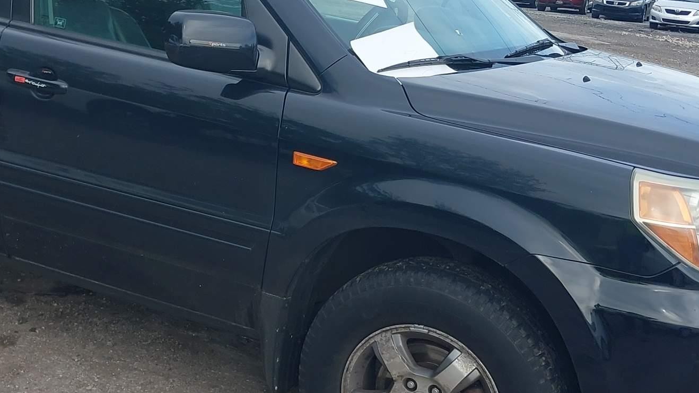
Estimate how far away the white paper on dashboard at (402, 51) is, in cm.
336.5
